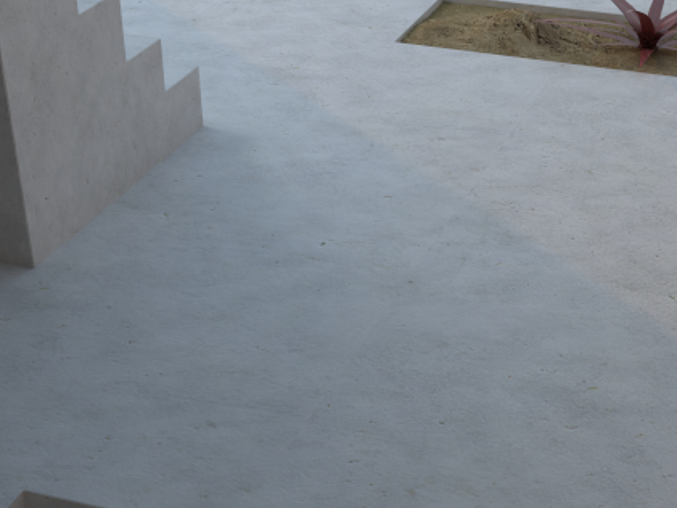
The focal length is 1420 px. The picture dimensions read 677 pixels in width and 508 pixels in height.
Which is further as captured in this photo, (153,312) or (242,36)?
(242,36)

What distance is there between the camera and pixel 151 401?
2961 mm

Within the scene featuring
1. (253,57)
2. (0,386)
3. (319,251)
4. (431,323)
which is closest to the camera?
(0,386)

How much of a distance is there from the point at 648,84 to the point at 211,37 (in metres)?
1.48

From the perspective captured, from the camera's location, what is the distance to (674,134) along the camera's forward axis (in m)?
4.16

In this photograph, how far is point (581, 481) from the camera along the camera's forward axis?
2679 millimetres

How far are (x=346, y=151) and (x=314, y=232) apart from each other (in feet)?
1.66

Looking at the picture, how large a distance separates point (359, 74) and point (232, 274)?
53.6 inches

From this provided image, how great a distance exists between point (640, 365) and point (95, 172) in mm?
1502

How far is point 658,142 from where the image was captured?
162 inches

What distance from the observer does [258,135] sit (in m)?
4.19

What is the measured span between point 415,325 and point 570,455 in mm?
589

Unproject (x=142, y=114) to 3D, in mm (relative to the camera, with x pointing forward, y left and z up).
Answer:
(3897, 522, 367)

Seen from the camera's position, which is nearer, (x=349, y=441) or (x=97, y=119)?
(x=349, y=441)

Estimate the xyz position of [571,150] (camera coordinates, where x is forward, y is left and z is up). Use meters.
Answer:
(4.07, -0.67, 0.29)

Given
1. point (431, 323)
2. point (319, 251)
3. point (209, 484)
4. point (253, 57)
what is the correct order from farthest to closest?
point (253, 57)
point (319, 251)
point (431, 323)
point (209, 484)

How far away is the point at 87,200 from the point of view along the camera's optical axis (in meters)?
3.69

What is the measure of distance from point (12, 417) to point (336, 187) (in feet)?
4.16

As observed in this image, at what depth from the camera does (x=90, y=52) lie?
360 centimetres

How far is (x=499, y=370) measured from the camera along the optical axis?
120 inches

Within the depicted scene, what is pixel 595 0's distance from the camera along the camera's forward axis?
526 centimetres

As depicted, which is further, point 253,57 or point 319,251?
point 253,57

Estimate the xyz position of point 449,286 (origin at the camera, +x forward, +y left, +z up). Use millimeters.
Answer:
(3372, -264, -79)
